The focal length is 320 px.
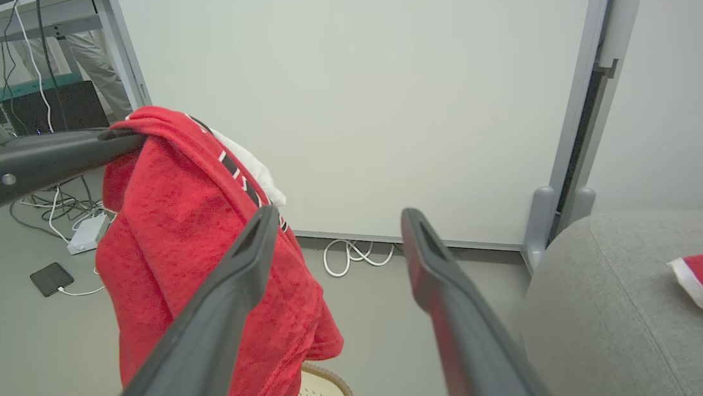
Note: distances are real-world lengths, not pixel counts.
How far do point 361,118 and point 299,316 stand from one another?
0.559 m

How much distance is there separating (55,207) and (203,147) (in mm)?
1724

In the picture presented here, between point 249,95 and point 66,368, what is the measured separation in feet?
2.431

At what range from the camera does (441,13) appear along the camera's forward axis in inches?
22.45

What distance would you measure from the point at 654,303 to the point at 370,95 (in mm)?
555

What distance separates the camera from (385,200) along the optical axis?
789mm

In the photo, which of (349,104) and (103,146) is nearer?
(103,146)

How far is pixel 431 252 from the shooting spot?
8.6cm

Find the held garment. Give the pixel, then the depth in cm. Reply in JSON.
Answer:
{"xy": [191, 241], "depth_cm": 15.8}

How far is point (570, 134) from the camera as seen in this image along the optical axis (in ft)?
2.058

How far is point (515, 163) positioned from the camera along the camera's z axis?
67.8 cm

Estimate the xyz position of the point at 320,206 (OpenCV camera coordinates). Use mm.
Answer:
(-87, 22, 840)

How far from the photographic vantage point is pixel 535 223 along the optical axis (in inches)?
28.85

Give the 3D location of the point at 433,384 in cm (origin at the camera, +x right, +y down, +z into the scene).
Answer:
(15.1, 34.4, 56.9)

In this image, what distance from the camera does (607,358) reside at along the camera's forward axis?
28.7 centimetres

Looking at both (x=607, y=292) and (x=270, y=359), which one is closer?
(x=270, y=359)

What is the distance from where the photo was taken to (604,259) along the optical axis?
35.9cm

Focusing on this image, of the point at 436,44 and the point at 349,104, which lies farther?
the point at 349,104

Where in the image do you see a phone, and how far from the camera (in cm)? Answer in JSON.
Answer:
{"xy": [51, 279], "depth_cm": 90.4}
